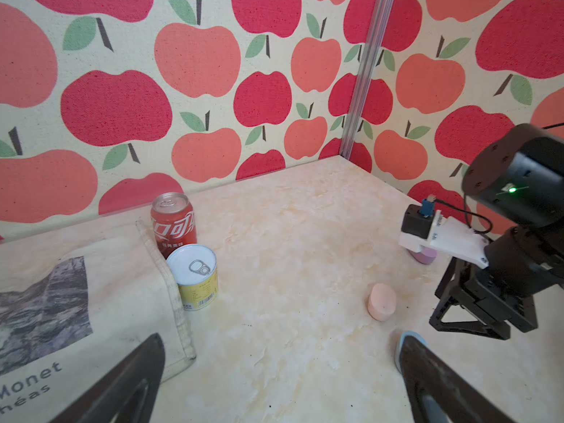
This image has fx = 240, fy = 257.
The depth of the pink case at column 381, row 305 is 39cm.
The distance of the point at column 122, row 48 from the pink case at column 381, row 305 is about 62cm.
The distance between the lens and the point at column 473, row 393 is 7cm.
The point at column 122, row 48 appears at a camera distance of 44cm.
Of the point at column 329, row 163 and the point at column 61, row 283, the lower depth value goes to the point at column 61, row 283.
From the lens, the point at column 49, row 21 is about 37cm away.
